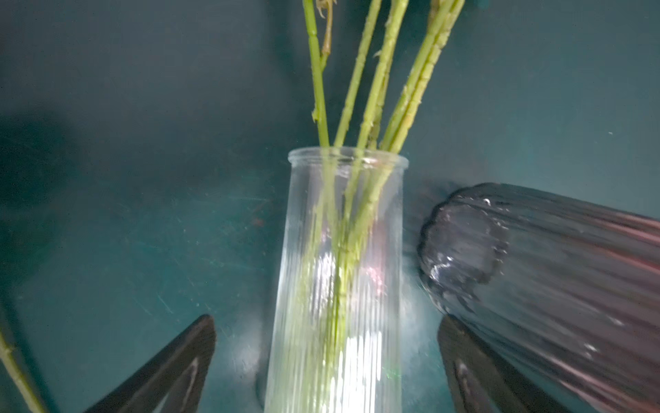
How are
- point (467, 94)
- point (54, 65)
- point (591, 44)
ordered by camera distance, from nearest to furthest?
point (54, 65), point (467, 94), point (591, 44)

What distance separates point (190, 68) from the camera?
140 millimetres

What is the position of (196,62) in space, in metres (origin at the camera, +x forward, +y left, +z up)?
(0.140, 0.079, 0.079)

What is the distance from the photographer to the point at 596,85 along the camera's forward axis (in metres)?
0.209

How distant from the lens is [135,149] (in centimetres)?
13.8

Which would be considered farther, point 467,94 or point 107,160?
point 467,94

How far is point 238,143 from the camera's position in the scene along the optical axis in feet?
0.492

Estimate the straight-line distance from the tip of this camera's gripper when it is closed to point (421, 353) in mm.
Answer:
149

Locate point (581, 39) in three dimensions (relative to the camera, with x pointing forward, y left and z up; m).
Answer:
(0.200, -0.222, 0.131)

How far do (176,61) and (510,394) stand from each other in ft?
0.665

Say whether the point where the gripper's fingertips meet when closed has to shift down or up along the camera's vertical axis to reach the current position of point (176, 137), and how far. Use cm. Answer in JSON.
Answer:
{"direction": "up", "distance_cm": 8.7}

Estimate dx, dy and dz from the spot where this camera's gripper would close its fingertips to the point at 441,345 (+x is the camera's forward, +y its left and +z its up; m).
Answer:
(0.001, -0.048, -0.006)

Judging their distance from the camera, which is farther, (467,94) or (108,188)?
(467,94)

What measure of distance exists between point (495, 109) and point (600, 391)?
17.3 centimetres

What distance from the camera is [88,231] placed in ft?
0.450

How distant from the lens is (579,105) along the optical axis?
0.207 metres

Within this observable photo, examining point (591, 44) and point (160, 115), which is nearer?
point (160, 115)

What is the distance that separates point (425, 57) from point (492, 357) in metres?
0.121

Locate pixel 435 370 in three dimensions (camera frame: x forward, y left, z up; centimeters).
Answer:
(20.3, -9.6, -14.0)

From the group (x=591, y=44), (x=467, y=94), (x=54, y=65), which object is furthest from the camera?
(x=591, y=44)

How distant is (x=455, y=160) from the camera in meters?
0.185

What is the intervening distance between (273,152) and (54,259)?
5.53 inches

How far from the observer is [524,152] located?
0.199m

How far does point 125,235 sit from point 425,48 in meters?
0.197

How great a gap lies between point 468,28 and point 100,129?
258 millimetres

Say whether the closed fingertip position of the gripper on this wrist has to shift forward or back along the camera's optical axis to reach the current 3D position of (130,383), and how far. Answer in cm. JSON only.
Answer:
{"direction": "back", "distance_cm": 3.3}

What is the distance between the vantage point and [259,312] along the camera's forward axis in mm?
164
